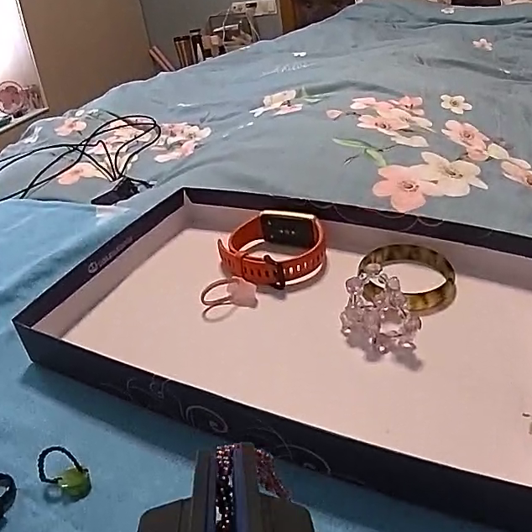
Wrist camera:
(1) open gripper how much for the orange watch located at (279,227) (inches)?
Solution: roughly 2.9 inches
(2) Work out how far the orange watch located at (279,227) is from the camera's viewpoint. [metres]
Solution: About 0.352 metres.
